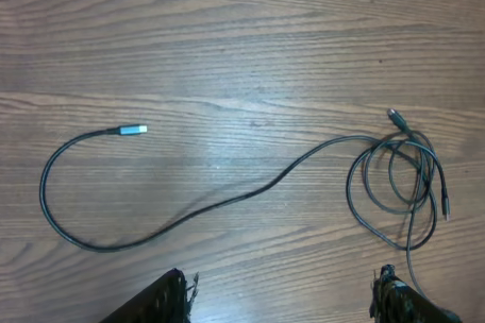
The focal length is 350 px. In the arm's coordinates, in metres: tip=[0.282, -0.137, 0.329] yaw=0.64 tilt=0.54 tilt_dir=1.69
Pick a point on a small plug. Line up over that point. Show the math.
Small plug: pixel (139, 129)
Spot straight below the gripper: (205, 195)
Offset right in the image ≈ -0.075 m
Offset up in the image ≈ 0.076 m
Image right, in the arm's axes = (cos(yaw), sin(yaw)) = (cos(0.64), sin(0.64)) = (0.802, 0.597)
Image up, in the arm's axes = (-sin(yaw), cos(yaw)) = (-0.597, 0.802)
Move = offset right × image right + offset up × image up = -0.075 × (0.802, 0.597) + 0.076 × (-0.597, 0.802) = (-0.106, 0.016) m
New position = tip + move = (0.282, -0.137) + (-0.106, 0.016) = (0.176, -0.121) m
Length of the move = √((-0.106)² + 0.016²) = 0.107 m
Lined up before moving (within 0.02 m)? 0.107 ≥ 0.02, so no
